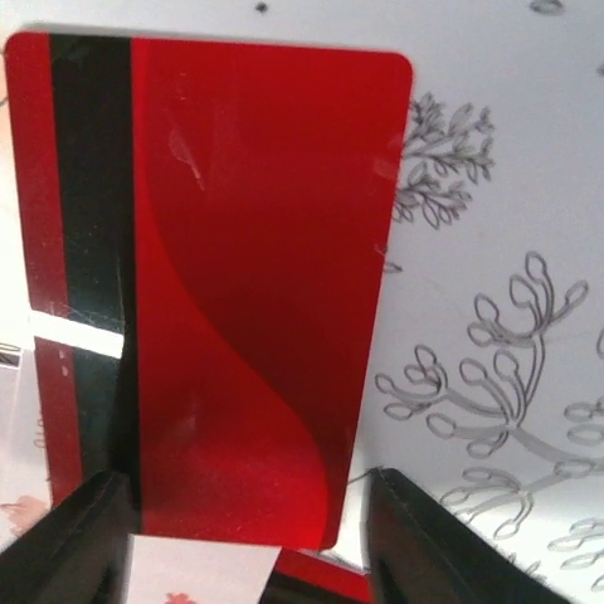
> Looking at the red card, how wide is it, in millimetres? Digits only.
55
